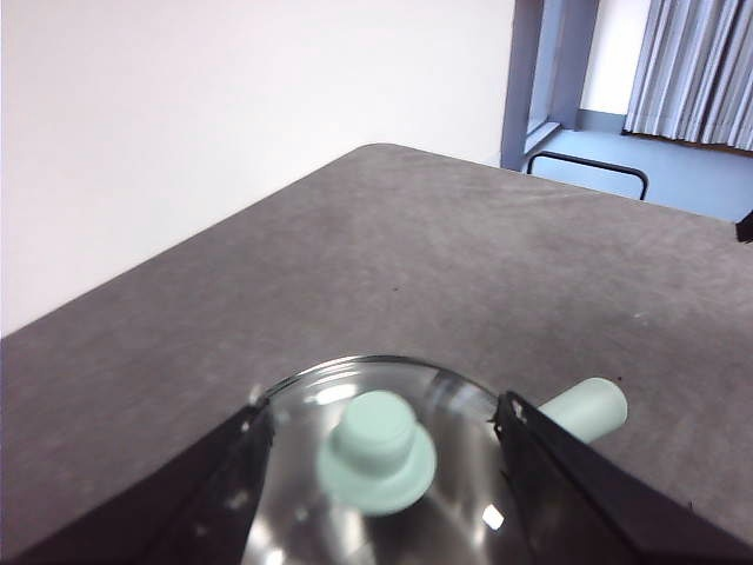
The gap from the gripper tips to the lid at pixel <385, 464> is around 3.8 in.
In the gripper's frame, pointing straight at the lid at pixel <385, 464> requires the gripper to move down.
